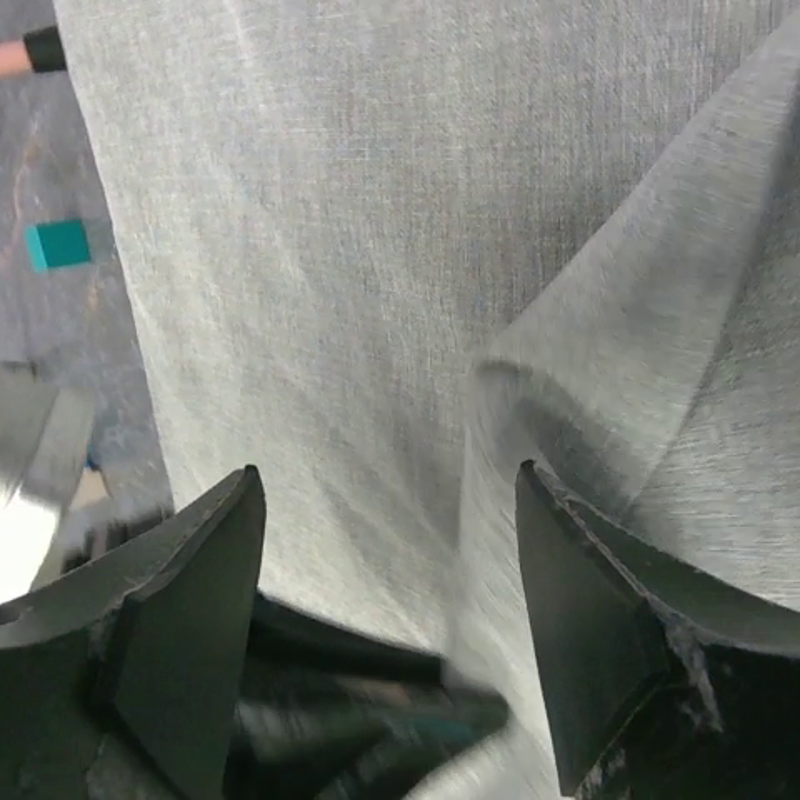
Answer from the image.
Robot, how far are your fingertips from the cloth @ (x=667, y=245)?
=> 0.085 metres
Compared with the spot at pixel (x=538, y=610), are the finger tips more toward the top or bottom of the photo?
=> top
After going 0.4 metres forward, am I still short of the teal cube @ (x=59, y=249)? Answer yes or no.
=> no
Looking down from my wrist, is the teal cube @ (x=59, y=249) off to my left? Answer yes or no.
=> yes
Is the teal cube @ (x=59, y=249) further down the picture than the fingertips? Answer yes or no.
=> no
